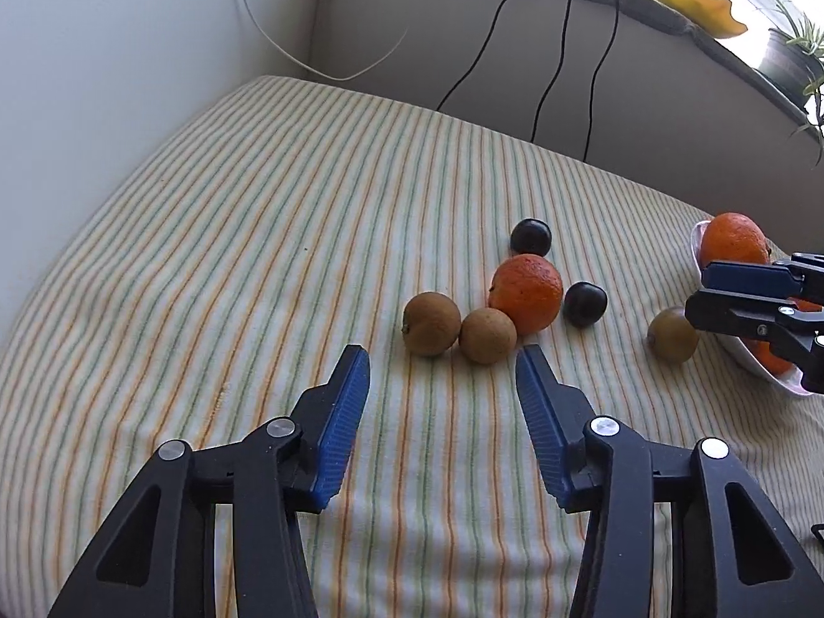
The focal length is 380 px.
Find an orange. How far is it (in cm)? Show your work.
Position in the image: (528, 289)
Edges: (499, 265), (554, 318)
Apparent span = √((554 - 499)² + (318 - 265)²) = 76 px
Actual span ≈ 3.5 cm
Depth = focal length × actual span / apparent span = 380 × 3.5 / 76 = 17.5 cm
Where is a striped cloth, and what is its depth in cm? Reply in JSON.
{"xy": [279, 233], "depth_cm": 18.6}
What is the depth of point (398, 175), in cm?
24.5
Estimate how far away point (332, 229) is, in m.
0.20
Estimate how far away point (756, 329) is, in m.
0.11
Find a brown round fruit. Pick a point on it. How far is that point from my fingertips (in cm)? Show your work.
Where the fingertips would meet: pixel (442, 354), depth ≈ 13.1 cm
Brown round fruit: pixel (431, 318), depth ≈ 15.3 cm
Ahead = object depth - fingertip depth = 15.3 - 13.1 = 2.2 cm
Right of the fingertips ≈ -0.4 cm
Down from the fingertips ≈ -0.9 cm
Distance = √(ahead² + right² + down²) = √(2.2² + (-0.4)² + (-0.9)²) = 2.4 cm
